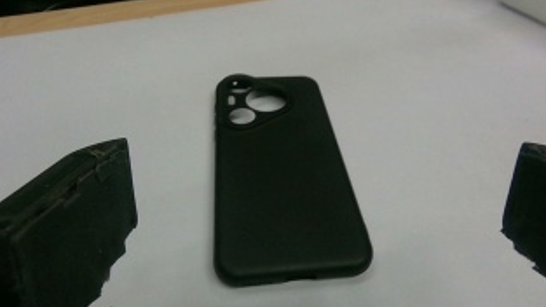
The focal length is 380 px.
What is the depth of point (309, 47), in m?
0.350
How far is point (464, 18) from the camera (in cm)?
41.4
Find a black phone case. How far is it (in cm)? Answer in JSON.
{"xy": [290, 229], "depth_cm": 19.3}
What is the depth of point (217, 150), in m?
0.233
